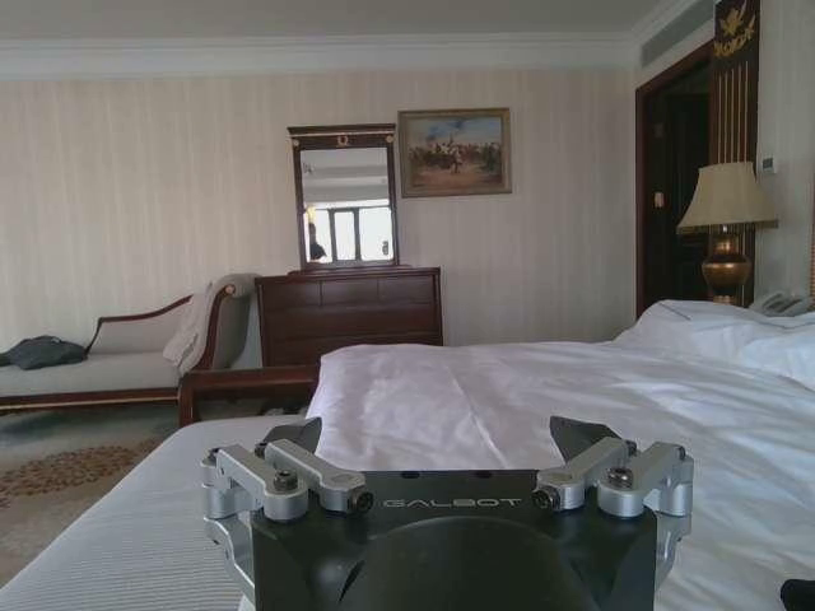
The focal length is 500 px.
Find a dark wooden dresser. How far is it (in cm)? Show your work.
Location: (315, 312)
Edge pixels: (260, 321), (441, 307)
Span in pixels = sqrt((441 - 260)**2 + (321 - 307)**2) = 182 px
Physical span ~ 114.1 cm
Distance = focal length * physical span / span in pixels = 500 * 114.1 / 182 = 313.5 cm
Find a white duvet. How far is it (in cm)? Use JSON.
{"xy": [397, 406], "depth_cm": 105.3}
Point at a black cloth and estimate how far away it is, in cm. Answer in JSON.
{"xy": [46, 350], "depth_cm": 302.8}
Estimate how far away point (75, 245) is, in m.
3.442
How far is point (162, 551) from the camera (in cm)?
86.0
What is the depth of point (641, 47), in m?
3.580
